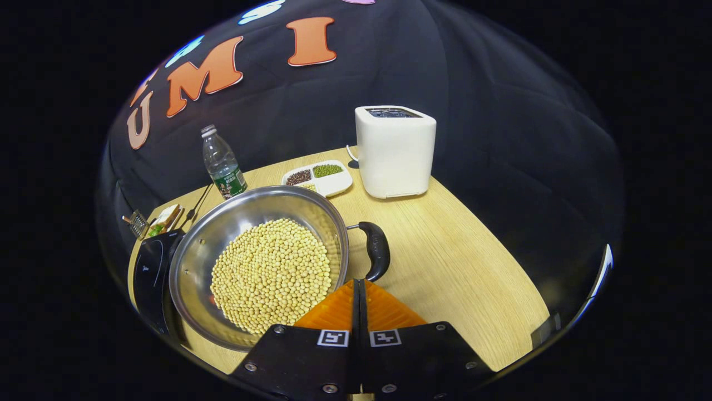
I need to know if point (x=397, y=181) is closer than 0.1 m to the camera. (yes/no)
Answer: No.
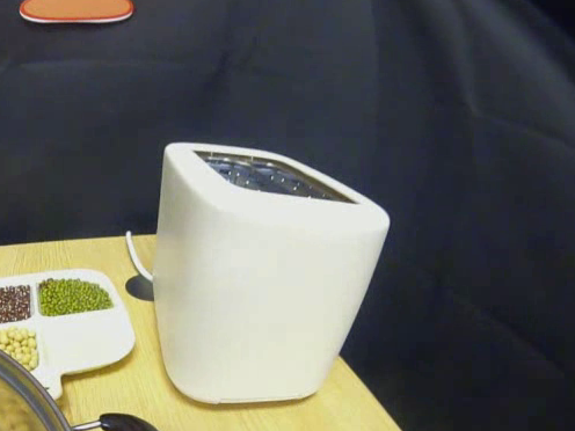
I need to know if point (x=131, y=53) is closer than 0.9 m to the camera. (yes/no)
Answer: Yes.
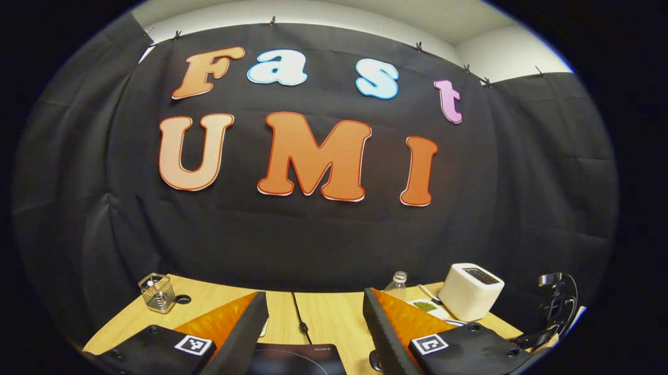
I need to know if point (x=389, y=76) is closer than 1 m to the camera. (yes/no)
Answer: Yes.
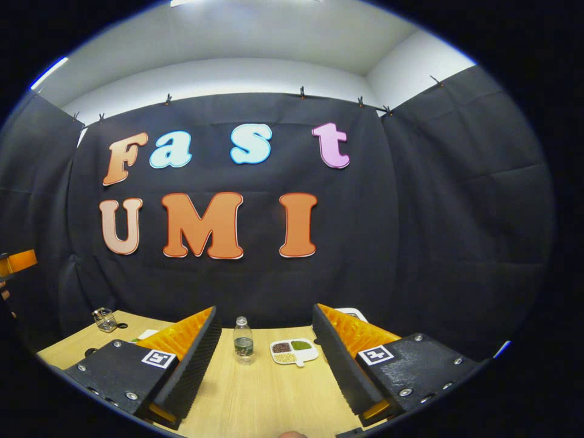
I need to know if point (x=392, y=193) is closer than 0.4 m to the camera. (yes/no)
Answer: No.
